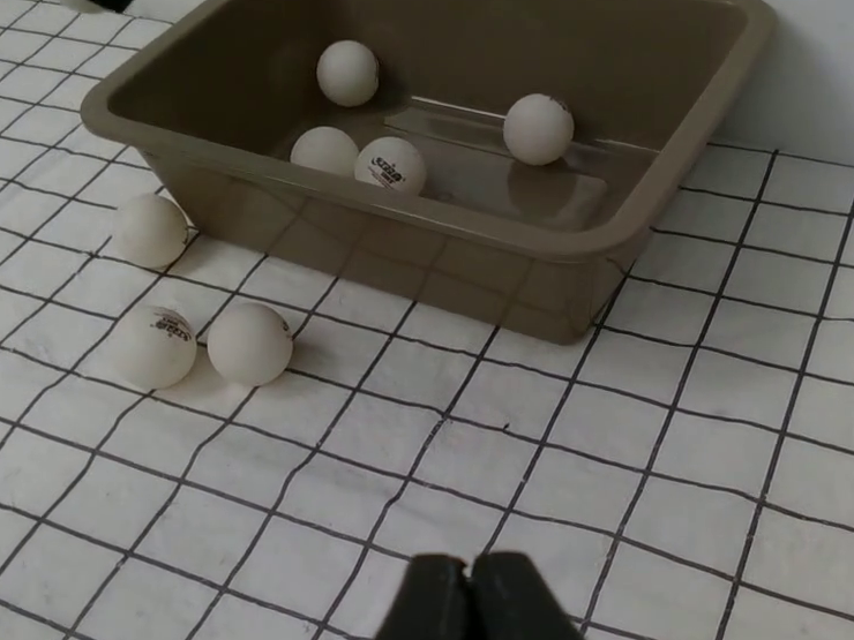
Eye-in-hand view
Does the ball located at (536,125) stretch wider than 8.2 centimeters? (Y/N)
N.
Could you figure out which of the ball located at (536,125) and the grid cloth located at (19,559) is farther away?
The ball.
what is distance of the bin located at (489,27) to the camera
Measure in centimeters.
63.0 centimeters.
